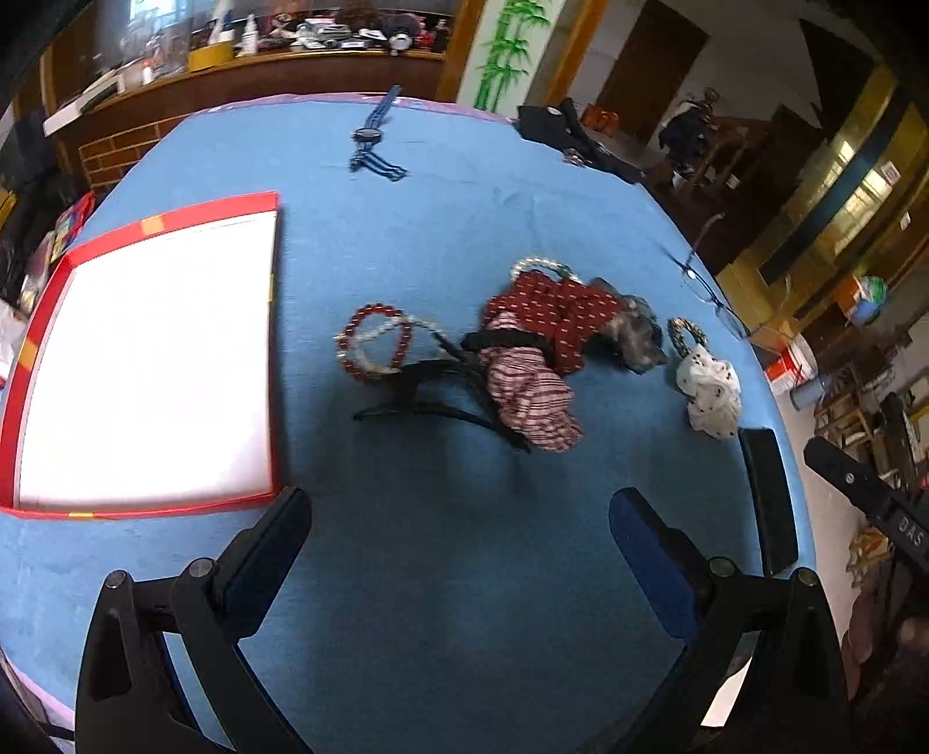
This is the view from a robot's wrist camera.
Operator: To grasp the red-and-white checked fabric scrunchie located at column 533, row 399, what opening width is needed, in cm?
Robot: I'd say 4.1 cm.
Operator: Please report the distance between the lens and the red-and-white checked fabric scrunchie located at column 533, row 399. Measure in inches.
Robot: Roughly 7.2 in from the viewpoint.
